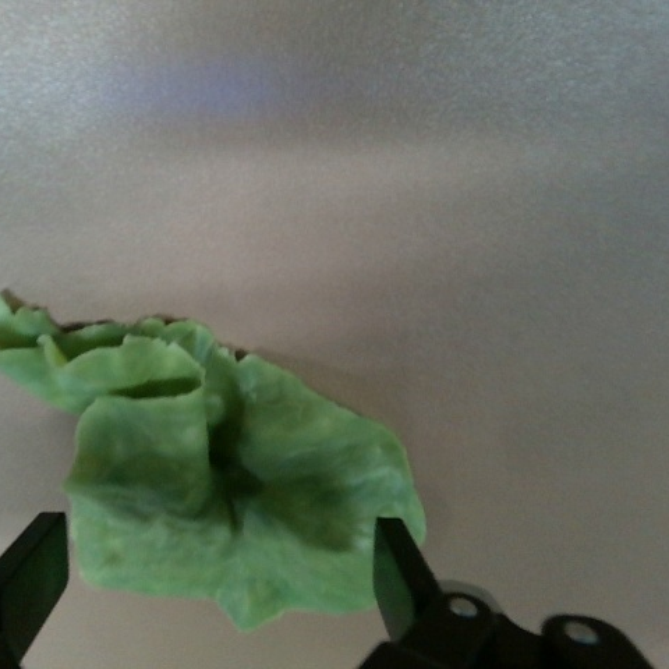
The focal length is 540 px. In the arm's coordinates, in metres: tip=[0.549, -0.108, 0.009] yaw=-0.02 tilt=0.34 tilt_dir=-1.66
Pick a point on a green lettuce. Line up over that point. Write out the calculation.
Green lettuce: pixel (225, 484)
Spot straight below the gripper: (221, 538)
Error right in the image ≈ 0.002 m
Error up in the image ≈ 0.018 m
Image right, in the arm's axes = (cos(yaw), sin(yaw)) = (cos(-0.02), sin(-0.02)) = (1.000, -0.020)
Image up, in the arm's axes = (-sin(yaw), cos(yaw)) = (0.020, 1.000)
Move = error right * image right + error up * image up = 0.002 * (1.000, -0.020) + 0.018 * (0.020, 1.000) = (0.002, 0.018) m
New position = tip + move = (0.549, -0.108) + (0.002, 0.018) = (0.551, -0.090) m
Length of the move = sqrt(0.002^2 + 0.018^2) = 0.018 m
Lined up before the move (within 0.02 m)? 0.018 < 0.02, so yes
